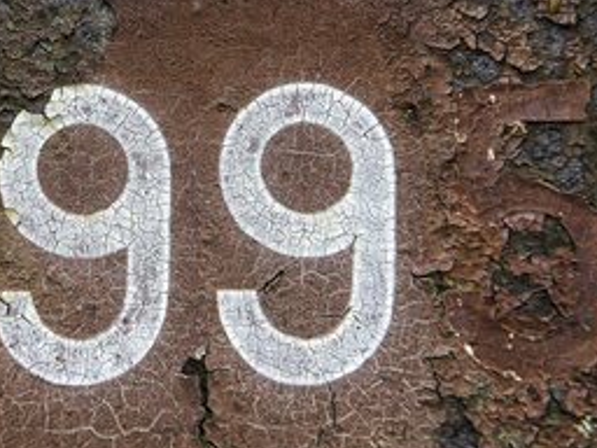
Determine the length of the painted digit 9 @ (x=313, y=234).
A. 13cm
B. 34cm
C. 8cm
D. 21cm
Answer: C. 8cm
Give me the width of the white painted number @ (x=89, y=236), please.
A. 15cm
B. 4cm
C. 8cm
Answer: B. 4cm
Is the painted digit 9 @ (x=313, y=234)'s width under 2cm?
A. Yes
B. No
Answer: B. No
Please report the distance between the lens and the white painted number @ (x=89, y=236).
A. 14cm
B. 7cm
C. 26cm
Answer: C. 26cm
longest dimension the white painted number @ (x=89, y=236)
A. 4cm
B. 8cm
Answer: B. 8cm
